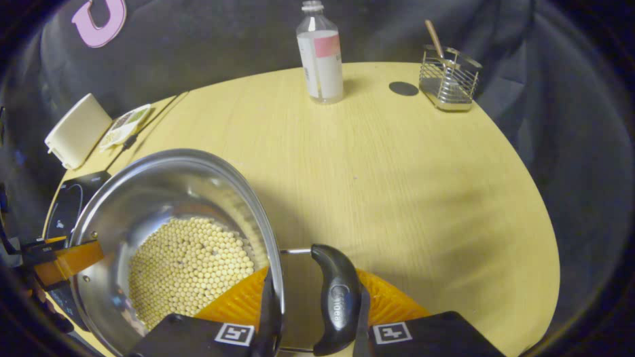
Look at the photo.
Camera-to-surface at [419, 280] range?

approx. 162 millimetres

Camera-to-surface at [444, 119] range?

approx. 281 millimetres

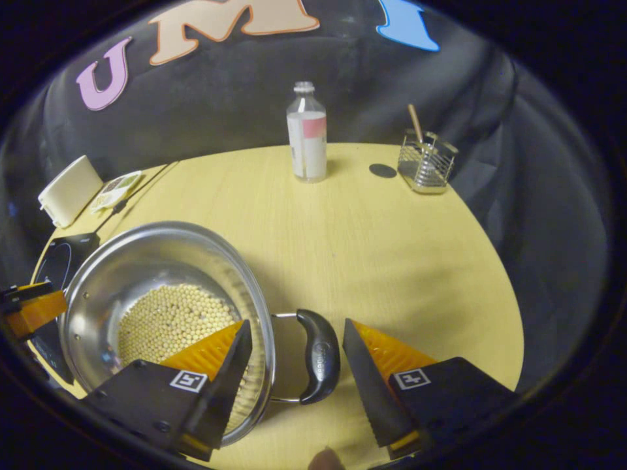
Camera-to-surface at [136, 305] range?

approx. 182 millimetres

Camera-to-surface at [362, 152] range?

approx. 425 millimetres

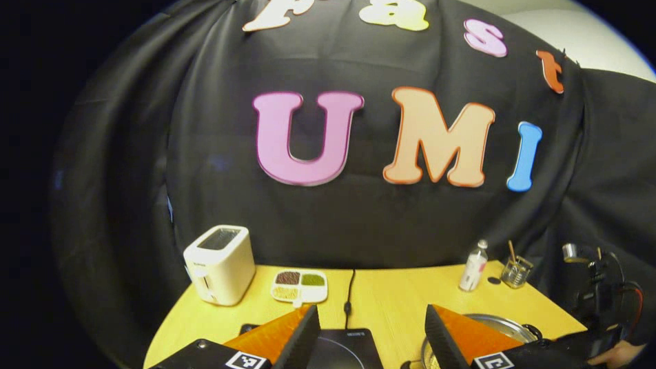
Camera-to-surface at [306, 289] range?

approx. 555 millimetres

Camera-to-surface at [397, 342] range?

approx. 348 millimetres

